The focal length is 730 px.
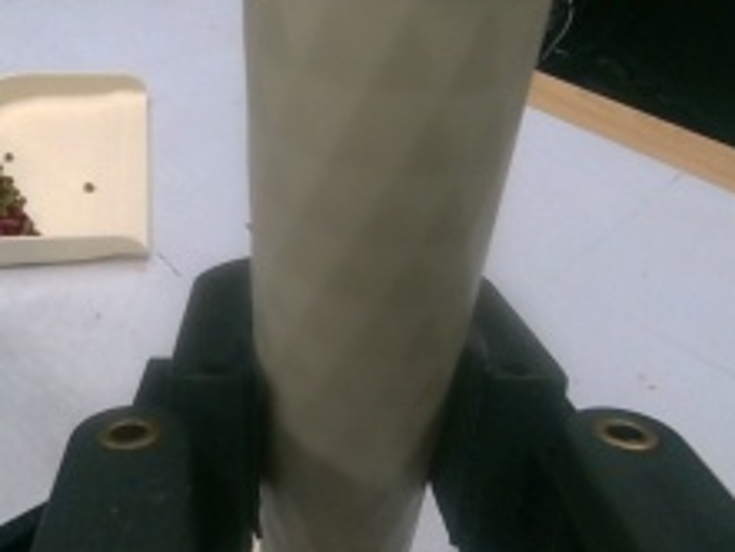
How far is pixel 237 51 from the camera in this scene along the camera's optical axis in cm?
53.9

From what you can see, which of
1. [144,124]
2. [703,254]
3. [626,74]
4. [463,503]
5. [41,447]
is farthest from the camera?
[626,74]

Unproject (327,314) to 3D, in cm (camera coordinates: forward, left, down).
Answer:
(7.2, 0.4, 0.4)

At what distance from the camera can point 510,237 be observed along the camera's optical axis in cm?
39.3

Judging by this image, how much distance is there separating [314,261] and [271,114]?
0.01 metres

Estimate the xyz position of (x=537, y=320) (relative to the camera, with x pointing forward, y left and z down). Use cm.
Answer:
(34.4, -7.7, 2.1)

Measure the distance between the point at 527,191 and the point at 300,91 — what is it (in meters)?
0.38

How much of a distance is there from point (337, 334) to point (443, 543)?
7.97 inches

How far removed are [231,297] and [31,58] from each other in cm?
49.0

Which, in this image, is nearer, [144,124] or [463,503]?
[463,503]

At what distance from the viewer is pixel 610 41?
196.6 cm

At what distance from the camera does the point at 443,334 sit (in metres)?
0.08

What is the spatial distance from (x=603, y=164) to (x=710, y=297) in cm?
12.1

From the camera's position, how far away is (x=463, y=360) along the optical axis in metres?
0.08

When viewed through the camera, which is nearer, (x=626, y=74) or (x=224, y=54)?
(x=224, y=54)

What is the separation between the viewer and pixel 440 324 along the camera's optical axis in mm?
76

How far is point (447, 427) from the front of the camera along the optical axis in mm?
87

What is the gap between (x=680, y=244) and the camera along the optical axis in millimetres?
404

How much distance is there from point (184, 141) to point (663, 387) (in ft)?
0.96

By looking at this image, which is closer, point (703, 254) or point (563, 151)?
point (703, 254)

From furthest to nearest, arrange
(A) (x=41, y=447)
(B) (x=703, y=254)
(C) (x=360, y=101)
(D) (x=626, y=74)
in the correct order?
1. (D) (x=626, y=74)
2. (B) (x=703, y=254)
3. (A) (x=41, y=447)
4. (C) (x=360, y=101)

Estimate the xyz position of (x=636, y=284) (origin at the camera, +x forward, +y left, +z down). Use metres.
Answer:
(0.373, -0.130, 0.004)

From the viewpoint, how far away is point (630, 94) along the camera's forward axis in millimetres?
1955
